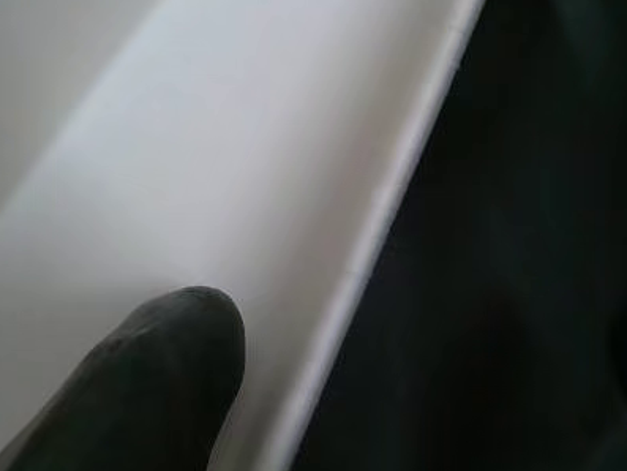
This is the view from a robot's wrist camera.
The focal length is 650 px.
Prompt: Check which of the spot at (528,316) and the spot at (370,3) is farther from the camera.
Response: the spot at (370,3)

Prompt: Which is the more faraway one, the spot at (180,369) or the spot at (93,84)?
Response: the spot at (93,84)

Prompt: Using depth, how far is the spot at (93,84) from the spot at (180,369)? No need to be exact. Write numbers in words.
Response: seven centimetres

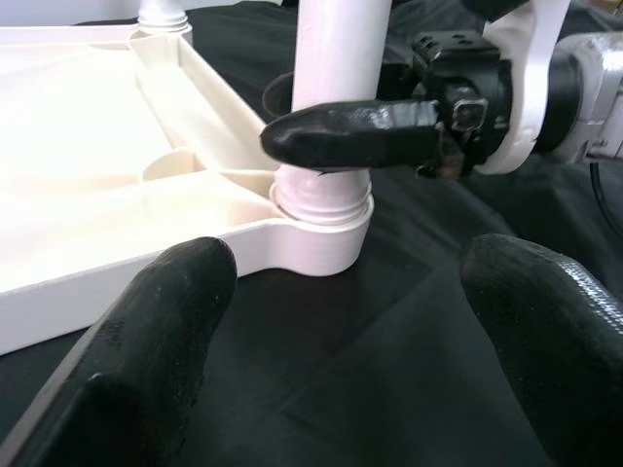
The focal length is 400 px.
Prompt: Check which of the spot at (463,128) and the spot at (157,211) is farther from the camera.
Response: the spot at (157,211)

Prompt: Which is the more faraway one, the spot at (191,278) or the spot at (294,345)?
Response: the spot at (294,345)

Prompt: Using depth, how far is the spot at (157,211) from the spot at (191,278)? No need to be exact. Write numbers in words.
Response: thirteen centimetres

